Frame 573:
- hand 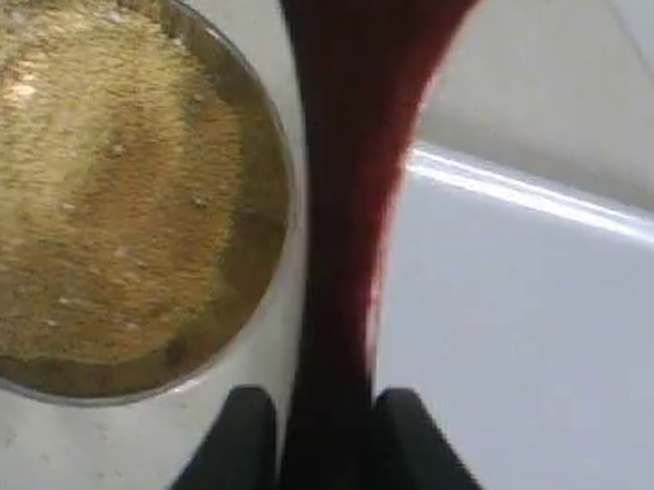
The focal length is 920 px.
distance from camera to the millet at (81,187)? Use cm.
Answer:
Looks like 31.0 cm.
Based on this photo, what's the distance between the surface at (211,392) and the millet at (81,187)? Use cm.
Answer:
Roughly 10.6 cm in a straight line.
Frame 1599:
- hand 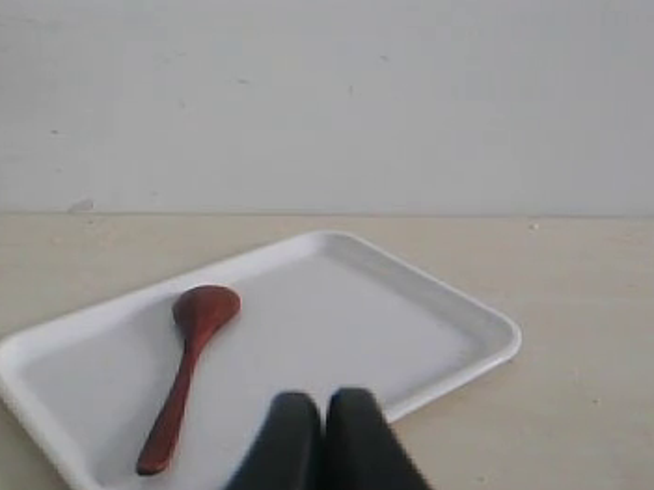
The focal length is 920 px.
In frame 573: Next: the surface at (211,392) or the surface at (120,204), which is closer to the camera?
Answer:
The surface at (120,204), by the look of it.
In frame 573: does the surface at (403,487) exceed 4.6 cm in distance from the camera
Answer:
yes
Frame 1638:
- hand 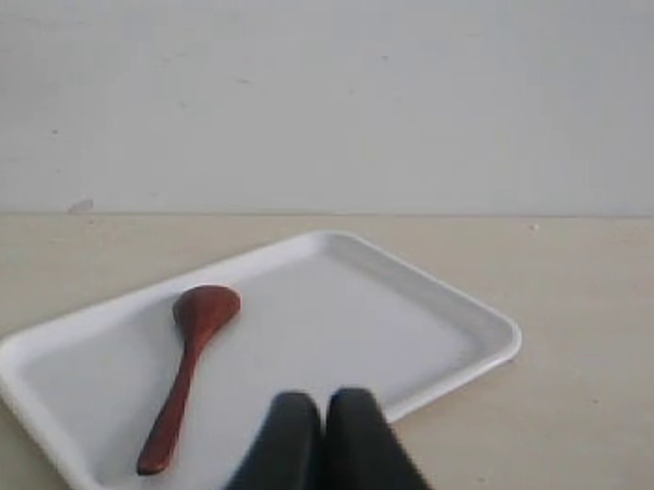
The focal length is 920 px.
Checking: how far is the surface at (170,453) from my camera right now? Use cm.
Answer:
Looks like 44.4 cm.
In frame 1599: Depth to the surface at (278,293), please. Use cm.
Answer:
Maybe 59.3 cm.
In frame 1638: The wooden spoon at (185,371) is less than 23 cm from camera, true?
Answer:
no
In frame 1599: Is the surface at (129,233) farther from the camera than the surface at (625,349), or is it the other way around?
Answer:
That's the surface at (129,233).
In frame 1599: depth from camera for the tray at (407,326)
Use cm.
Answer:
Around 55.6 cm.
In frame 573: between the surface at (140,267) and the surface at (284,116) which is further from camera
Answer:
The more distant is the surface at (284,116).
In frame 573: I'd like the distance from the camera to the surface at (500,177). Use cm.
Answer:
Close to 45.2 cm.
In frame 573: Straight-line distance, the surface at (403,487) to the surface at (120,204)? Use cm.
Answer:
Roughly 24.3 cm in a straight line.
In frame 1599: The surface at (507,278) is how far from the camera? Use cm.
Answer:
I'd say 61.2 cm.
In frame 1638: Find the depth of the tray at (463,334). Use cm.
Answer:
About 54.9 cm.
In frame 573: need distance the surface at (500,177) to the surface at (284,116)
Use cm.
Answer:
My estimate is 11.8 cm.
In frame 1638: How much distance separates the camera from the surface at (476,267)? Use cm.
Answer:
62.6 cm or so.
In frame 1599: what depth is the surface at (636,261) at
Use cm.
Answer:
The camera is 63.1 cm from the surface at (636,261).
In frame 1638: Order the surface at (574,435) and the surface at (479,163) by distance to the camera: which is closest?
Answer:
The surface at (574,435), it seems.
